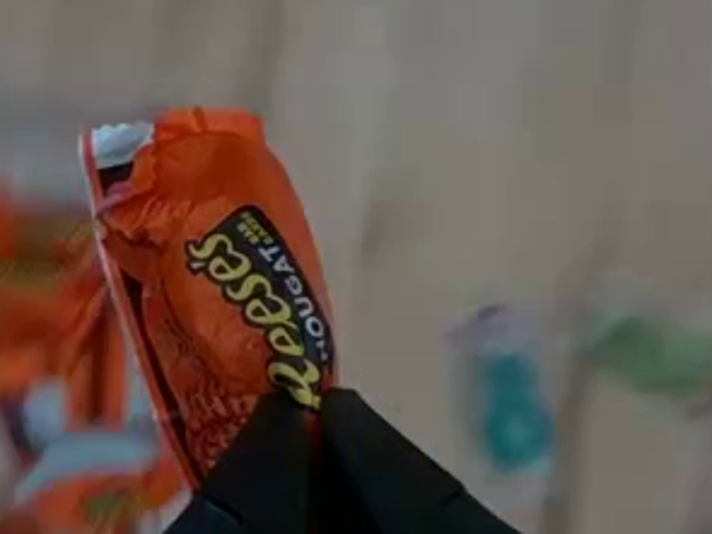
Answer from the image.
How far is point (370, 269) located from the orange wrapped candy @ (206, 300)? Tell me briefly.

Approximately 0.210 m.

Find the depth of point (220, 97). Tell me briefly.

Around 0.312 m.

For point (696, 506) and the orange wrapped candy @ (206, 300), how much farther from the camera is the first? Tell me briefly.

It's 0.217 m deeper.

